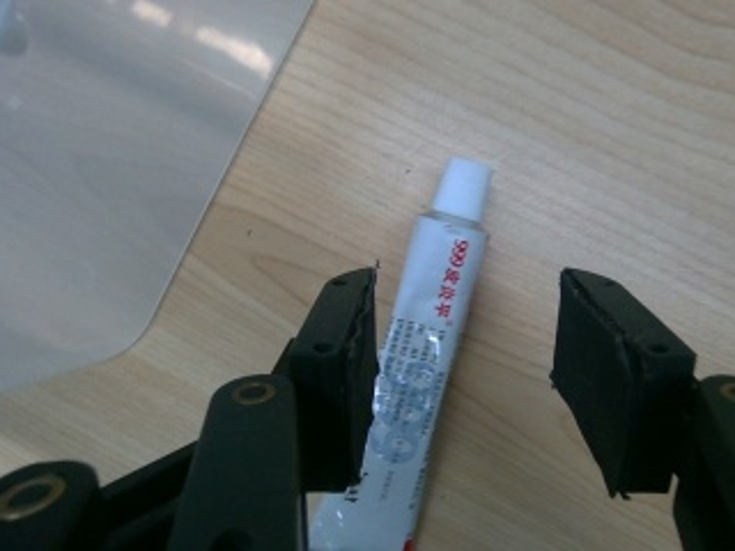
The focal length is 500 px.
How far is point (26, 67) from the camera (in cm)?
16.2
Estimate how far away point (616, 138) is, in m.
0.153
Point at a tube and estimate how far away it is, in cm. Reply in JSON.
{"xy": [416, 379], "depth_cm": 14.3}
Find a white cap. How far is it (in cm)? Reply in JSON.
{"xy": [465, 187], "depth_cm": 14.4}
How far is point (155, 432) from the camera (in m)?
0.163
